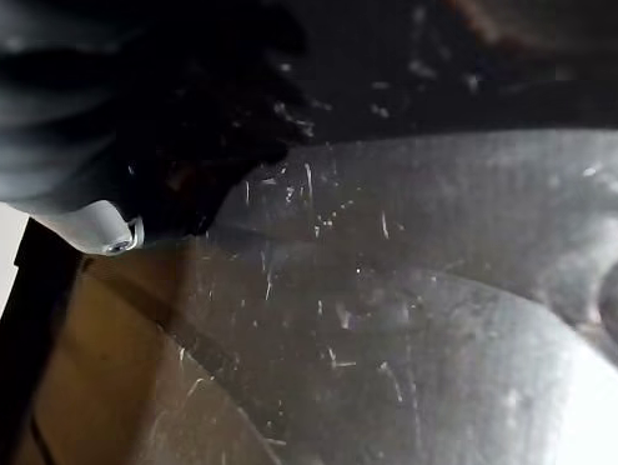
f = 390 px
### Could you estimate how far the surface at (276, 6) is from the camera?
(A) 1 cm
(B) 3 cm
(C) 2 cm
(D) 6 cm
D

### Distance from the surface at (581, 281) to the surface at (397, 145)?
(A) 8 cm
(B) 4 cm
B

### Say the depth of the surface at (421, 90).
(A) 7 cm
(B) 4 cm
A

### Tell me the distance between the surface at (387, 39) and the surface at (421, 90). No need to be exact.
1 cm

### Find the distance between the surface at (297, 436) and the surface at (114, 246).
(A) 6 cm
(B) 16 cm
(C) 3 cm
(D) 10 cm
A

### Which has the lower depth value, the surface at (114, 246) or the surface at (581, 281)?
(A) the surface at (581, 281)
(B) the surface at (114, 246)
A

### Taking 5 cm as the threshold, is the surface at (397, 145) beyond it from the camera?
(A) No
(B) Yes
B

